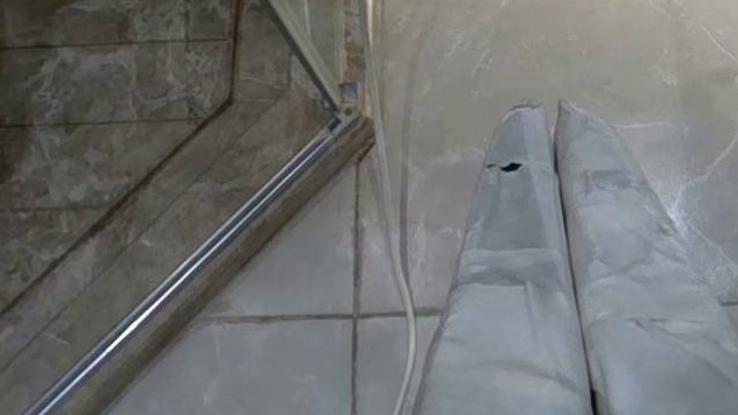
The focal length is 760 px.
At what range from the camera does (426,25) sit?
26.14 inches

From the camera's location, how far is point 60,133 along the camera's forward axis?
2.184ft

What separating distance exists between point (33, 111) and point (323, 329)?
0.304 meters

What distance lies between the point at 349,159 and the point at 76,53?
25.4 centimetres

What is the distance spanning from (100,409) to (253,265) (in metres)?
0.154

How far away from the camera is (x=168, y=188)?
644 mm

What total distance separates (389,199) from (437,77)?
115 mm

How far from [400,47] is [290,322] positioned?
0.251 m

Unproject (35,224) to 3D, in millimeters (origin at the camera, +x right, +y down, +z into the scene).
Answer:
(-261, 12, 649)

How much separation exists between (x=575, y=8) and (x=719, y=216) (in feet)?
0.717

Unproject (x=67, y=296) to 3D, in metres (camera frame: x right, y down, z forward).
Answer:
(-0.231, 0.068, 0.633)

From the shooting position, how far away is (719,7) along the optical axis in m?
0.624

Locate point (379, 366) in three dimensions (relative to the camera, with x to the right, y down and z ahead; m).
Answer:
(0.010, 0.123, 0.607)

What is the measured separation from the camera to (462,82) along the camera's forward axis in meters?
0.648

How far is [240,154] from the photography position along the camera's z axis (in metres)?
0.636

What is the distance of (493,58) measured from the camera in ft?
2.125

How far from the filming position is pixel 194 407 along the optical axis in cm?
61.8

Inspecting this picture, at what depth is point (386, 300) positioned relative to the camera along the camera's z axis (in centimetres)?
61.8
